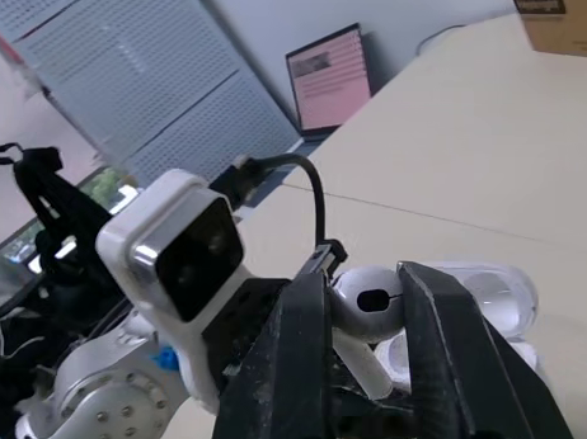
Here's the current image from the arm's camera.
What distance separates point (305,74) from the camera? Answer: About 120.6 centimetres
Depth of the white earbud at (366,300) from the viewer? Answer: About 9.5 centimetres
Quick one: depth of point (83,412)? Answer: About 23.9 centimetres
